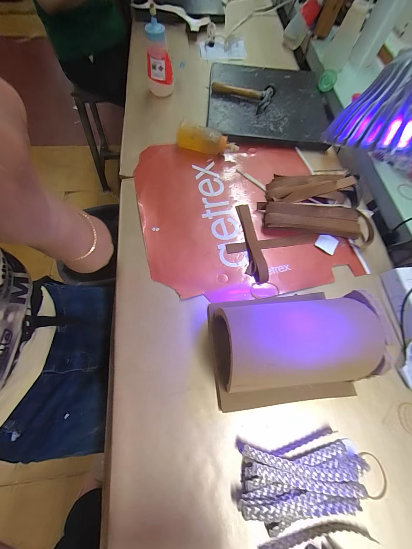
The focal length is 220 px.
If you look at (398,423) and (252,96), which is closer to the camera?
(398,423)

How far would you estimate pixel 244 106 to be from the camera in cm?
56.0

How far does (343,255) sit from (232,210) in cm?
23.6

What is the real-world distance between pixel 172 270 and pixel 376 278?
1.257 ft

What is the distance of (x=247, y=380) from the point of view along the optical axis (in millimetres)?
322

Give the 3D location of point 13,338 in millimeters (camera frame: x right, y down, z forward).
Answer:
(-222, 74, 254)

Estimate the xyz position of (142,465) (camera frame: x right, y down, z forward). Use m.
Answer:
(-0.084, 0.252, 0.291)

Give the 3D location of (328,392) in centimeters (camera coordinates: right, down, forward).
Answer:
(18.4, 17.8, 33.2)

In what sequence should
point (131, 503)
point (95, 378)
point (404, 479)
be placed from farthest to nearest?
1. point (95, 378)
2. point (404, 479)
3. point (131, 503)

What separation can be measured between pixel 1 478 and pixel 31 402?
84.8cm

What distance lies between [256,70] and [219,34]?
0.711ft

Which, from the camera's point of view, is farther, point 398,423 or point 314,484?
point 398,423

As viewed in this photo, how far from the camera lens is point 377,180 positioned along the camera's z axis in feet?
1.662

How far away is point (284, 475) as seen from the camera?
0.288 meters

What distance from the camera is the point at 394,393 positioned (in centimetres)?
34.5

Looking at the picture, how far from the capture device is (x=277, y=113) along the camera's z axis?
55.6 cm

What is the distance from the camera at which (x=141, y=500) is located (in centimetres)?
27.9

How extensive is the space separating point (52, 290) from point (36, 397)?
0.190 meters

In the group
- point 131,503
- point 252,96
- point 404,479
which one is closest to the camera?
point 131,503

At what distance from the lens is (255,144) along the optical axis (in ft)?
1.746

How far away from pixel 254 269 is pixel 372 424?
291 mm

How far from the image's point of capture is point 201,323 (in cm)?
37.0

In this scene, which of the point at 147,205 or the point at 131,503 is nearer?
the point at 131,503
